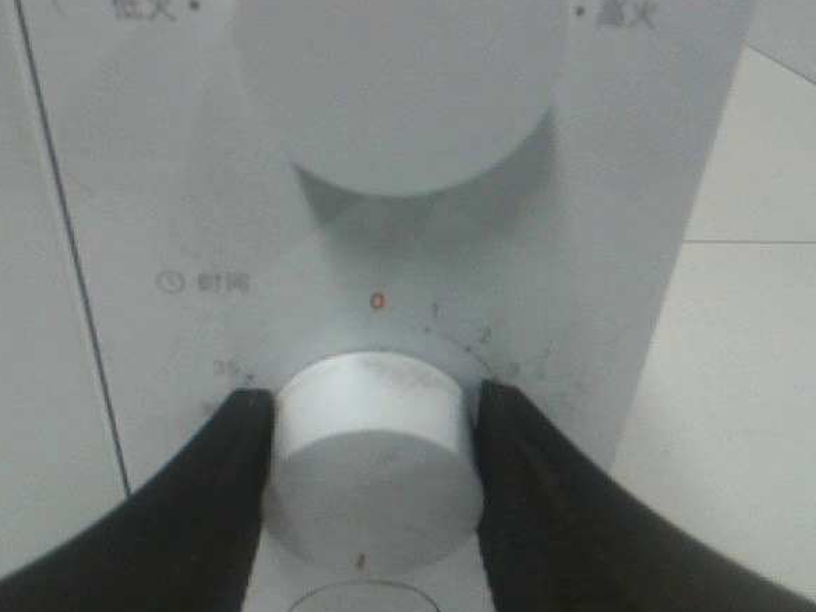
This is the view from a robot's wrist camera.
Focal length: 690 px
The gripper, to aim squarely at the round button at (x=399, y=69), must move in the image up.
